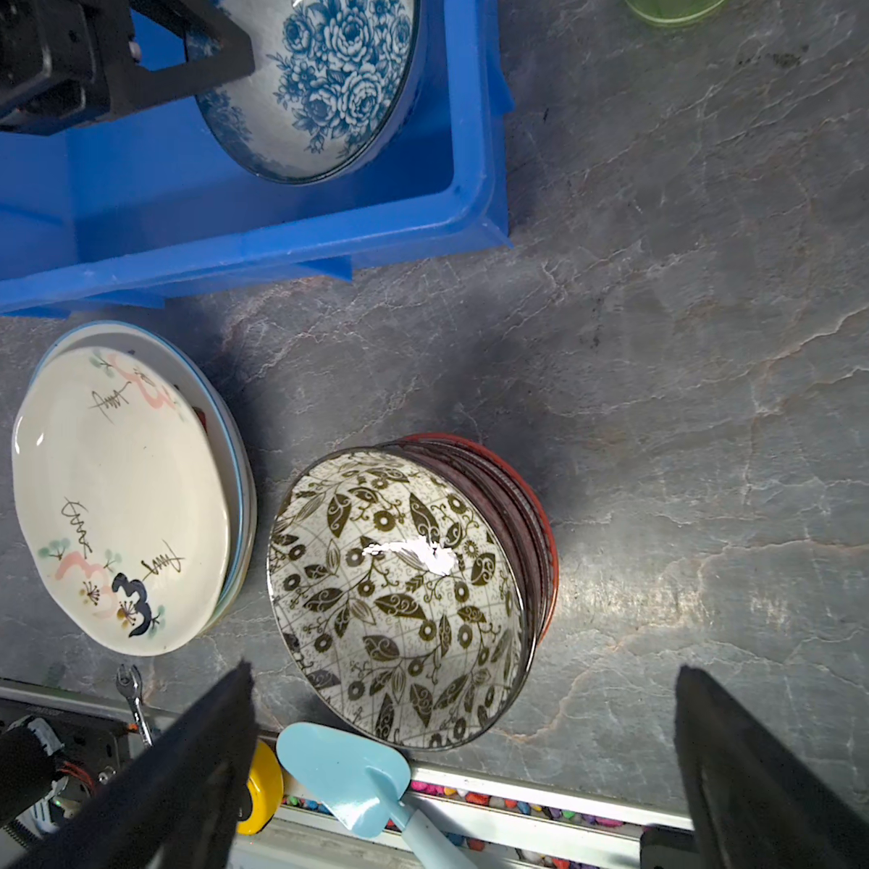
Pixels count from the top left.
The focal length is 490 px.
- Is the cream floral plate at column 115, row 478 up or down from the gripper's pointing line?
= down
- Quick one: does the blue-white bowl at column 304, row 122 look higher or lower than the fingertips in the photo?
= higher
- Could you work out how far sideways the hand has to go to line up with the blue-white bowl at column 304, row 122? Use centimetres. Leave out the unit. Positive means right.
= -7.8
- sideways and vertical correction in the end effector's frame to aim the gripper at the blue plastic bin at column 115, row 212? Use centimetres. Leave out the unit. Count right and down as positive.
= (-24.9, -5.3)
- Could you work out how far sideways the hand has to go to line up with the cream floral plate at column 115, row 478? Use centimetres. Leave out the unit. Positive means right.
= -24.2
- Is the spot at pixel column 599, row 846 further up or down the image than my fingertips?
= down
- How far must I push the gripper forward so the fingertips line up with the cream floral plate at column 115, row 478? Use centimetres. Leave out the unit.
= 23.1
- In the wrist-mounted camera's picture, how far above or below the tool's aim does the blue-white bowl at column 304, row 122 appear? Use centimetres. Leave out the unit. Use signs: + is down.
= -10.2
